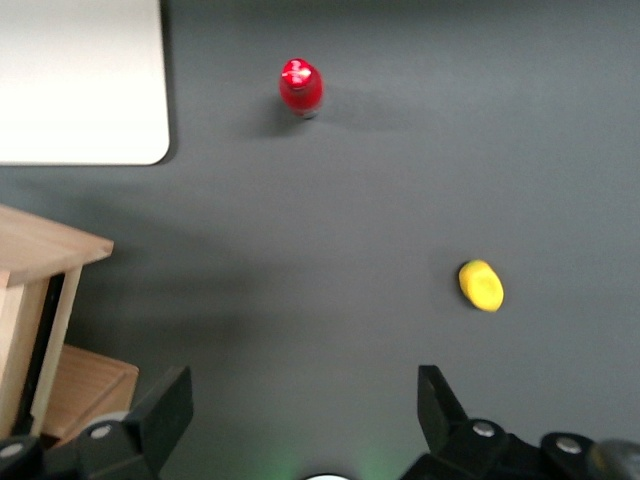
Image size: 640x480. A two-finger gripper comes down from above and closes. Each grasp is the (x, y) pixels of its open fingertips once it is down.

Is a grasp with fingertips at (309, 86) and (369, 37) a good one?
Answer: No

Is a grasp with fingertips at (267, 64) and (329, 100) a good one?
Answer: Yes

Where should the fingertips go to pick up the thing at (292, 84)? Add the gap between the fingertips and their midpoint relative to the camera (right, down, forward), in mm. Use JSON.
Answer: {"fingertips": [[272, 89], [328, 78]], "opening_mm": 61, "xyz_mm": [-26, -170, 417]}

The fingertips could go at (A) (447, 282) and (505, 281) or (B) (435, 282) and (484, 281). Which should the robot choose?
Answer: A

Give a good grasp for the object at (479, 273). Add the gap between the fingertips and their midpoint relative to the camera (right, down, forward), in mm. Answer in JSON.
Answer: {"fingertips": [[451, 296], [502, 269]], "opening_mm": 87, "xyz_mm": [233, 65, 587]}

